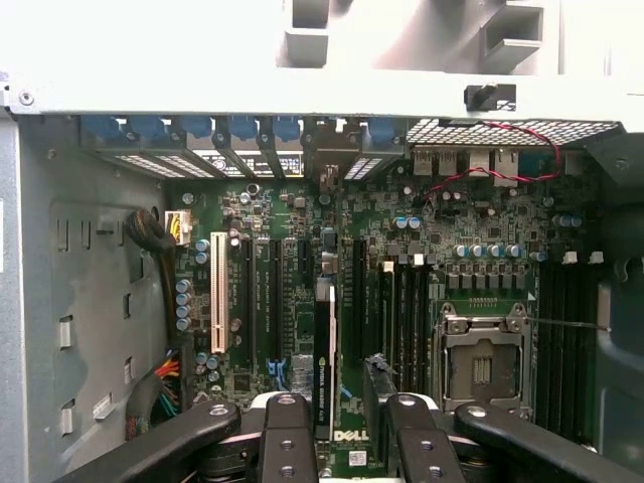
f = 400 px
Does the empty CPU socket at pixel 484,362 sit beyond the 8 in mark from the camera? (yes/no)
Yes.
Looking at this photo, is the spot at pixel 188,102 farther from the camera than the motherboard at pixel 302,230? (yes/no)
No.
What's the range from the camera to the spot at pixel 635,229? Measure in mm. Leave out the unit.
270
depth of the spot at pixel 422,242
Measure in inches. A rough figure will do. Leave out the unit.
12
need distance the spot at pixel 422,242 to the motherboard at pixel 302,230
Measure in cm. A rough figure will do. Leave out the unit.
9
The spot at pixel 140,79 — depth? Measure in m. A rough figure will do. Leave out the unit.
0.14
